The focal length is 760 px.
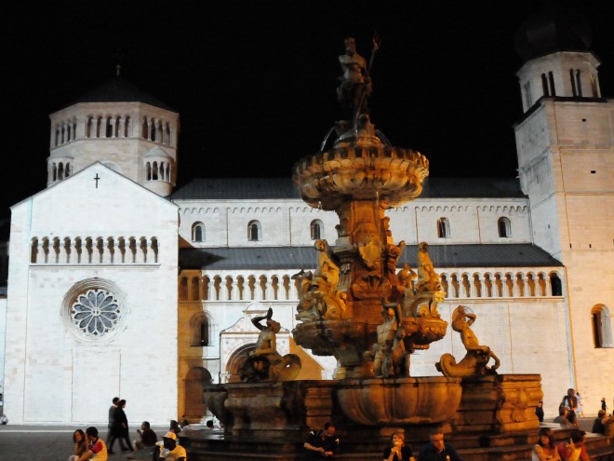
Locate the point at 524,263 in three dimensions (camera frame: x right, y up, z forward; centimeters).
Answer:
(1297, -194, 4656)

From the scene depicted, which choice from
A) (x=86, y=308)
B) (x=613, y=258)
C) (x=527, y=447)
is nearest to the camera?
(x=527, y=447)

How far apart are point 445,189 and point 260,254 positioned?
14110 mm

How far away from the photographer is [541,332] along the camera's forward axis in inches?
1806

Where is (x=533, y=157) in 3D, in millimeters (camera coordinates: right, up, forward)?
(14869, 4790, 51066)

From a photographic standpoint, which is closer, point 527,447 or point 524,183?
point 527,447

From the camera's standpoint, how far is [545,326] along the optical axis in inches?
1810

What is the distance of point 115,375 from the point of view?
39.2 m

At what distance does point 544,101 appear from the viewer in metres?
49.3

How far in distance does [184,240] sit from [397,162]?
3445 cm

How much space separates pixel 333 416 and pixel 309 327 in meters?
2.37

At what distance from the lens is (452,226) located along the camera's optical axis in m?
51.4

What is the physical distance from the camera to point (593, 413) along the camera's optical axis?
146 ft

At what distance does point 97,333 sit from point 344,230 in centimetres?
2795

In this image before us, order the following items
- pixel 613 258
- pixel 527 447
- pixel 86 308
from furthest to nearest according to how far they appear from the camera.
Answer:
1. pixel 613 258
2. pixel 86 308
3. pixel 527 447

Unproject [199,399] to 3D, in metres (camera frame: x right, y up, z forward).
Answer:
(-6.04, -9.50, 42.58)

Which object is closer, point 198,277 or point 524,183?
point 198,277

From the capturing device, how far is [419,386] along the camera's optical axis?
11726 mm

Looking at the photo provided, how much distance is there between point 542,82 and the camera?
5107cm

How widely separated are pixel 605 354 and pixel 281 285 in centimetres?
1943

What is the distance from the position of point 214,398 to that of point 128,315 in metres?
27.4

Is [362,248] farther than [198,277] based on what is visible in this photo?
No

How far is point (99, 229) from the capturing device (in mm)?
41081
